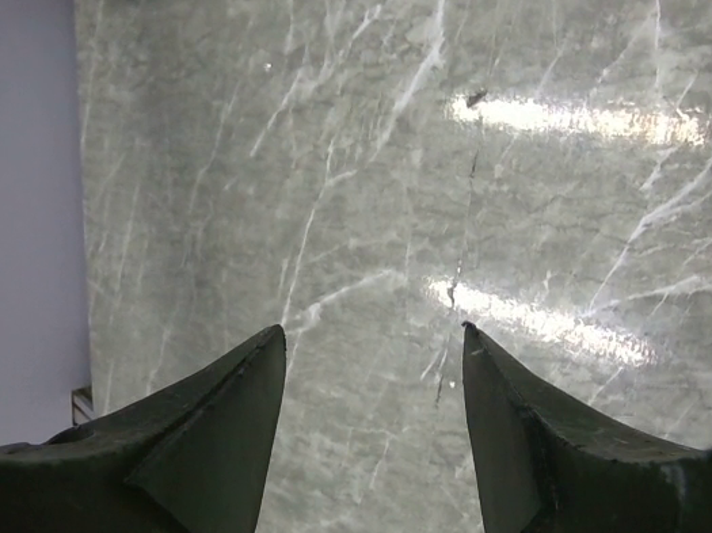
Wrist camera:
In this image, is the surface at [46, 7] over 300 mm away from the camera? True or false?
true

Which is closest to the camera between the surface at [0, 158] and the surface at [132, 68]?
the surface at [132, 68]

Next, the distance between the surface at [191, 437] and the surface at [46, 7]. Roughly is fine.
approximately 677 mm

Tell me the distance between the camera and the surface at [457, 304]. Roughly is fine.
approximately 306 mm

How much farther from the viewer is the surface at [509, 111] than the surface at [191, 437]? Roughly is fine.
approximately 187 mm

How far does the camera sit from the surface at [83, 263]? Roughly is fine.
approximately 701 mm

